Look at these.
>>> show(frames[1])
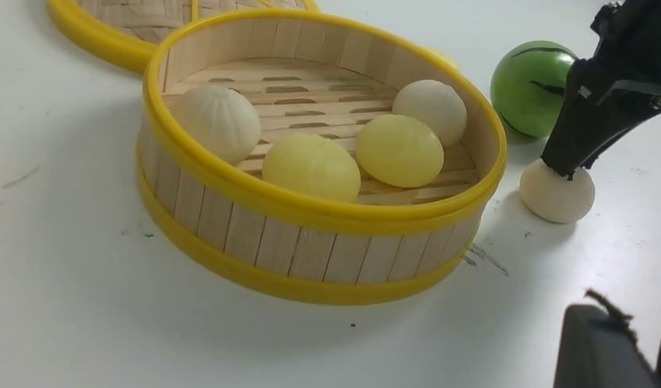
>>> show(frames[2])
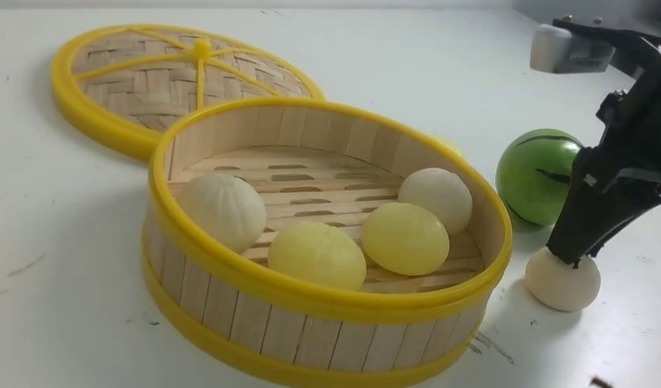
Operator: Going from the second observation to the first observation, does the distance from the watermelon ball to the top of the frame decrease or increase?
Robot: Decrease
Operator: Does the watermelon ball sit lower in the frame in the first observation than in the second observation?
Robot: No
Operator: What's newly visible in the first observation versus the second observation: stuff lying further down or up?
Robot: Down
